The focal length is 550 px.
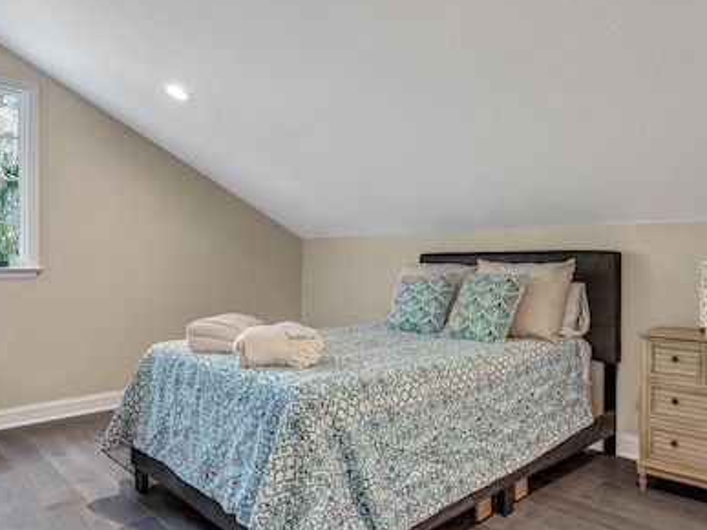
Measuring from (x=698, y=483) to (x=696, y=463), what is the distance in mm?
87

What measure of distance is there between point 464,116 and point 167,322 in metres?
2.94

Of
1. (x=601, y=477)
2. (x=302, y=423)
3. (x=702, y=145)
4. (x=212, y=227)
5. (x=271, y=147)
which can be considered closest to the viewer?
(x=302, y=423)

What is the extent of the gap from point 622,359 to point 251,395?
81.8 inches

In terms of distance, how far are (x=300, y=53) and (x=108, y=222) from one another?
224cm

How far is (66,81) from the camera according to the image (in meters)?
3.86

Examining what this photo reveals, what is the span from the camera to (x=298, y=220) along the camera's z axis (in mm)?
4837

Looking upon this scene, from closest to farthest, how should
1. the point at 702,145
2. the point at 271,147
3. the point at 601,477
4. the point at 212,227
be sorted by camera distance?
the point at 702,145
the point at 601,477
the point at 271,147
the point at 212,227

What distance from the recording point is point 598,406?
9.65 feet

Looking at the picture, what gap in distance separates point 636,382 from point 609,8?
6.49 feet

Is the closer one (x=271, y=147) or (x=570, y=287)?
(x=570, y=287)

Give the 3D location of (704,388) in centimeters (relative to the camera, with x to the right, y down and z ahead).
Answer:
(155, 55, 225)

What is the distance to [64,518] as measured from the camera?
241 centimetres

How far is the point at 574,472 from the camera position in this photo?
2.70 m

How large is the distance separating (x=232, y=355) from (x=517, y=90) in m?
1.65

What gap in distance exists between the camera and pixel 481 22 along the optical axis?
2025 mm

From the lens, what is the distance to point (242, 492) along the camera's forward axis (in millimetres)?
1848

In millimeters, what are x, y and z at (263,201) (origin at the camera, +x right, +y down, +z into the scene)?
(-729, -532, 4716)

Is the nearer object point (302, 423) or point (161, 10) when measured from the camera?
point (302, 423)

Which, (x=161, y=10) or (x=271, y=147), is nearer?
(x=161, y=10)

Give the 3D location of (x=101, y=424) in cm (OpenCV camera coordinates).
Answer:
(-160, 103, 375)

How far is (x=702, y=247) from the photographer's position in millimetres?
2577

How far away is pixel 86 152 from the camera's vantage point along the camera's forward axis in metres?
4.03
